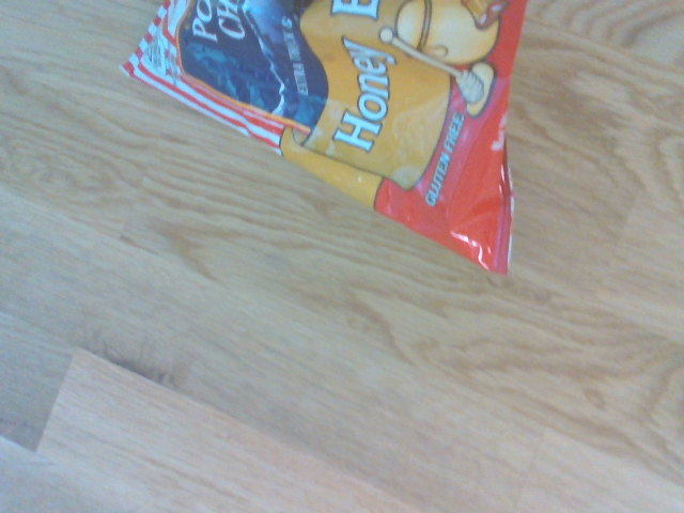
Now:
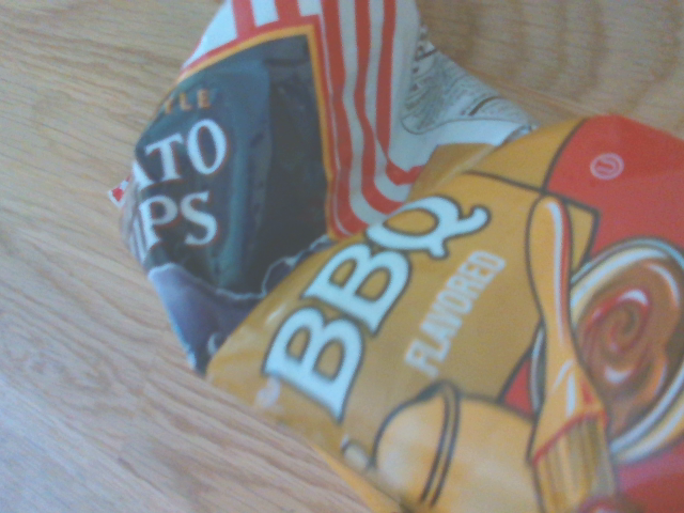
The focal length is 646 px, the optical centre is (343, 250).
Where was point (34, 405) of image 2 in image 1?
[41, 208]
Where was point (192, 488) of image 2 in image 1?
[183, 248]
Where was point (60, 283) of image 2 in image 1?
[67, 111]
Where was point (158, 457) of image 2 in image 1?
[155, 230]
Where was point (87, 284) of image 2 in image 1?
[92, 110]
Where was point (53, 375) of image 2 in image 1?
[60, 182]
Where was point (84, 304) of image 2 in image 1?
[90, 125]
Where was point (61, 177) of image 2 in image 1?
[70, 33]
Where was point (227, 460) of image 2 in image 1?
[211, 223]
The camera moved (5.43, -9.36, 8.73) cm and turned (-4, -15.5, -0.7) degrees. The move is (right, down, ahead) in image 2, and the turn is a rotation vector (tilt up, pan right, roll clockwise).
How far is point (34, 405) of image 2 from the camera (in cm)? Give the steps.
Match in image 1: (41, 208)
Lens distortion: small
Corrected for the turn = (41, 208) rotated by (4, 15.5, 0.7) degrees = (234, 165)
Parallax in y = 165 - 405 = -240 px
Pixels from centre = 165 - 250 = -85 px
Depth = (focal length * move down - pixels from centre * move ahead) / parallax = (646 * (-9.36) - (-85) * 8.73) / (-240) = (-6046.56 - (-742.05)) / (-240) = -5304.51 / (-240) = 22.1 cm
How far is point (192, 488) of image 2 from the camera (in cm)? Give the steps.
Match in image 1: (183, 248)
Lens distortion: small
Corrected for the turn = (183, 248) rotated by (4, 15.5, 0.7) degrees = (361, 202)
Parallax in y = 202 - 488 = -286 px
Pixels from centre = 202 - 250 = -48 px
Depth = (focal length * move down - pixels from centre * move ahead) / parallax = (646 * (-9.36) - (-48) * 8.73) / (-286) = (-6046.56 - (-419.04)) / (-286) = -5627.52 / (-286) = 19.7 cm
